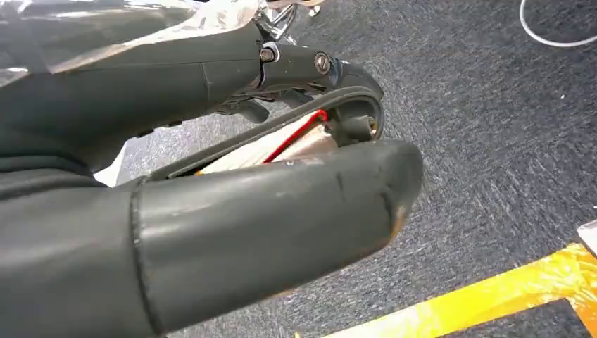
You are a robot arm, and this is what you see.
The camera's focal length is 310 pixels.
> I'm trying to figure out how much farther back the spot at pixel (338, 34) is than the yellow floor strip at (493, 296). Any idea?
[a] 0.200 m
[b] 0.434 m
[b] 0.434 m
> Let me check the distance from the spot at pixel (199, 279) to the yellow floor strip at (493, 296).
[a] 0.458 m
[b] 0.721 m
[a] 0.458 m
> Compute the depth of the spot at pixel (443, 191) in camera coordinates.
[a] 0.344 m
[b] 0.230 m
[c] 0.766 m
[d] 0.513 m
[d] 0.513 m
